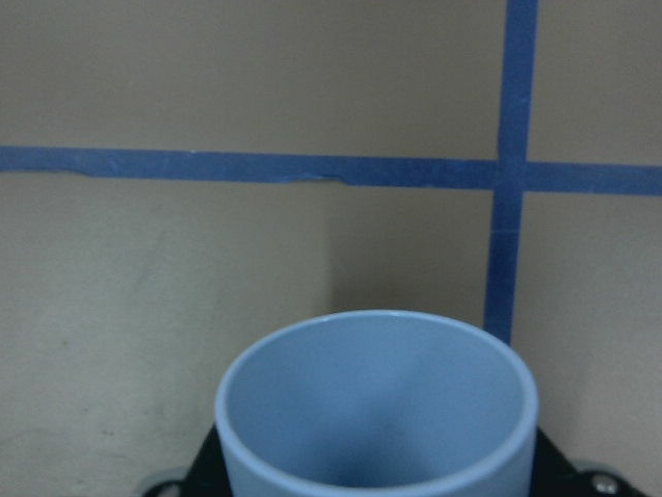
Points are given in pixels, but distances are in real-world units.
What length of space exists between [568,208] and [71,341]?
18.6 centimetres

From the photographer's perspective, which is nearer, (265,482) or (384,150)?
(265,482)

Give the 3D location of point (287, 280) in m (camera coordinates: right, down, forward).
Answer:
(-0.016, 0.011, 0.173)

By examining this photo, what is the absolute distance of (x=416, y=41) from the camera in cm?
15.8

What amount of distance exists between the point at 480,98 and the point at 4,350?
0.20 m

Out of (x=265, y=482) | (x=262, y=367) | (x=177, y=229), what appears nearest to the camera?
(x=265, y=482)

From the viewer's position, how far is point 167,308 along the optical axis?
0.18m

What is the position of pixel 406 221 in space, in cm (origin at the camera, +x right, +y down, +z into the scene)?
(2.6, -0.9, 16.8)

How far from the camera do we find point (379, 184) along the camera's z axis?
166 mm

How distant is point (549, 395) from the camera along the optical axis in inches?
6.89

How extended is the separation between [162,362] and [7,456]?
77mm

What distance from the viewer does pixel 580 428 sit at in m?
0.18

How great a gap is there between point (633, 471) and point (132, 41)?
0.24m

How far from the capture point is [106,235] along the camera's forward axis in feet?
0.57

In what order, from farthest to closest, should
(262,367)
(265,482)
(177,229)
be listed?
1. (177,229)
2. (262,367)
3. (265,482)

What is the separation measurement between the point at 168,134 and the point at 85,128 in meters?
0.03

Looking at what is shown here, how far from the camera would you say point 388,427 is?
16.2 cm

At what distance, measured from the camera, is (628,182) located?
0.16m

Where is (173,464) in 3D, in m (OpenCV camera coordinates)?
(-0.061, 0.084, 0.187)

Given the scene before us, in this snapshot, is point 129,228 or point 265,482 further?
point 129,228

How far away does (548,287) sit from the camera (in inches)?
6.66
